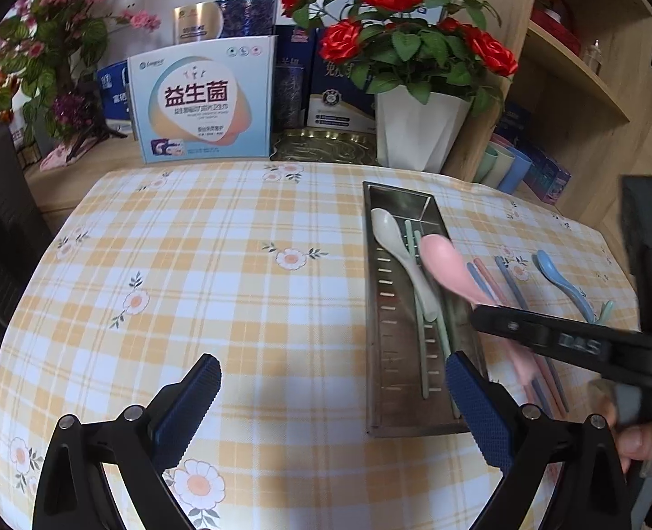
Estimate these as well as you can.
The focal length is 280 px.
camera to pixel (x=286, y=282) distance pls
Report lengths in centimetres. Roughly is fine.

27 cm

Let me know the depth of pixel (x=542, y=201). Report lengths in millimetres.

580 mm

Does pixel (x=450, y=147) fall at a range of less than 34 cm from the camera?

no

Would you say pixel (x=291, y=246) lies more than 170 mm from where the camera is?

yes

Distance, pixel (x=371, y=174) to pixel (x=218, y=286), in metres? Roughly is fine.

0.30 m

